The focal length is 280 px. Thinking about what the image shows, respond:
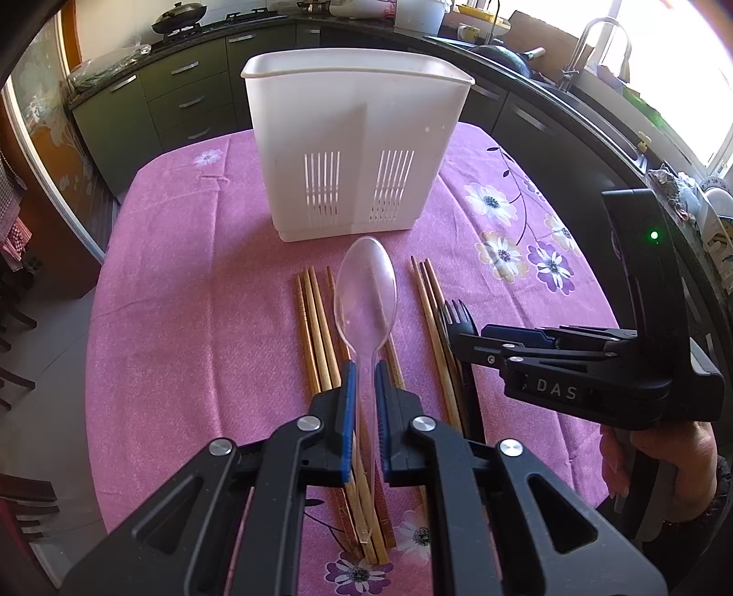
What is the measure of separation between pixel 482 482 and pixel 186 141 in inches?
72.21

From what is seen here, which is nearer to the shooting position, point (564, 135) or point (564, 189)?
point (564, 135)

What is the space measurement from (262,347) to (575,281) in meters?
0.343

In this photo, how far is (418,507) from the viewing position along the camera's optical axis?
0.157 meters

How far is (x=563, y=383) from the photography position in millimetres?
102

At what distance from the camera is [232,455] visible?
63 millimetres

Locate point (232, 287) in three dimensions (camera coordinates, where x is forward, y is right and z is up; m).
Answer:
(0.222, -0.113, 0.011)

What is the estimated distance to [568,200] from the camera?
548mm

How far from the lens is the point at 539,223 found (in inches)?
12.14

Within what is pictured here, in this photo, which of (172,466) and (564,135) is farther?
(564,135)

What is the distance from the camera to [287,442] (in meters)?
0.071

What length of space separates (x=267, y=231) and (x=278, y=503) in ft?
0.801

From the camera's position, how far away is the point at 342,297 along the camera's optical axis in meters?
0.153

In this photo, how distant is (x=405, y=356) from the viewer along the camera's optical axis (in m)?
0.211

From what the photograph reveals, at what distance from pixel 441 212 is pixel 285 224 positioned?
167mm

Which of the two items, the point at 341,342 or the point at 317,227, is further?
the point at 317,227

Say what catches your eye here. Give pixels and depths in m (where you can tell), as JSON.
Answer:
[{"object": "chair", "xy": [27, 499]}, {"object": "clear plastic spoon", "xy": [365, 298]}, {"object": "white utensil holder", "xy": [358, 137], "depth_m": 0.160}, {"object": "sink counter", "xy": [580, 104]}]

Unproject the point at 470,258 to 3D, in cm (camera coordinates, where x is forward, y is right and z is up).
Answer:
(26.3, 10.5, 4.2)
